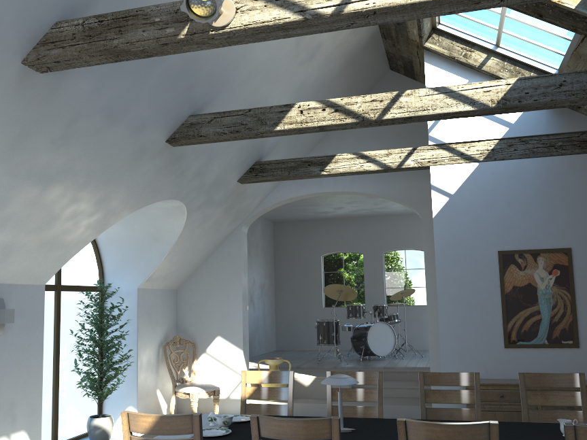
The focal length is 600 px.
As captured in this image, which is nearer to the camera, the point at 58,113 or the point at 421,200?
the point at 58,113

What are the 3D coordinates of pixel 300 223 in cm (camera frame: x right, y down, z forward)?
(16, 8, 1392)

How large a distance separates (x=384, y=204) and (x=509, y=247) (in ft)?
17.4

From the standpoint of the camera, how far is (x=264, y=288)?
13102 mm

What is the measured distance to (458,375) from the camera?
476 cm

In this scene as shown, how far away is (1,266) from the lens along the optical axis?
5.21m

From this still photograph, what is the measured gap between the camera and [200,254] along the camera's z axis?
8.54 m

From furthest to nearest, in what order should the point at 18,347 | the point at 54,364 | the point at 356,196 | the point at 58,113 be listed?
the point at 356,196
the point at 54,364
the point at 18,347
the point at 58,113

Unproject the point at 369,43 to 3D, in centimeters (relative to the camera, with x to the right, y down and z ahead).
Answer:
(92, -213, 735)

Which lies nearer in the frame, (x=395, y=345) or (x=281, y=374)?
(x=281, y=374)

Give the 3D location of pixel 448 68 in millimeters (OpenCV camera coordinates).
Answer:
(1790, -1751, 7032)

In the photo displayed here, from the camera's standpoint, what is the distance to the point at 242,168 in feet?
24.2

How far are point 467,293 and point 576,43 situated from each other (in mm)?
2732

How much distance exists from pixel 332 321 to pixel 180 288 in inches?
134

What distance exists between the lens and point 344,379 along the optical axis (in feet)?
12.6

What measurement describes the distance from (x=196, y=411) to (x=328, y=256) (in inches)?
254

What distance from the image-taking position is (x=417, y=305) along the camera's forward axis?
13.1 metres

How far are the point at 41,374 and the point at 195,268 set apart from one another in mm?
3247

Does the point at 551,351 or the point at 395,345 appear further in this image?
the point at 395,345

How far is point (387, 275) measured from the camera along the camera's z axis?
13.4 metres

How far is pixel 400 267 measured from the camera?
1333 centimetres

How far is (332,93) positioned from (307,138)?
2.56 feet

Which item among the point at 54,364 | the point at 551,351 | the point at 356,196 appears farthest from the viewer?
the point at 356,196
